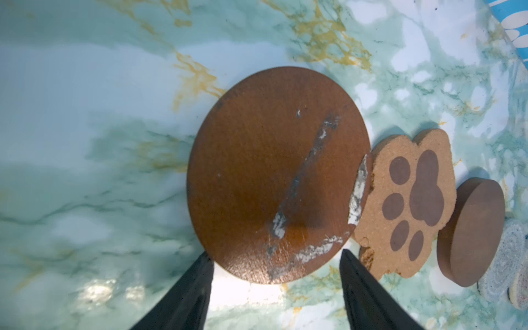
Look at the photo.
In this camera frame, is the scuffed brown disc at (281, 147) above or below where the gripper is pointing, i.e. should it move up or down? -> Up
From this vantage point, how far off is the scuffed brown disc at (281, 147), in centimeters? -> 10.2 cm
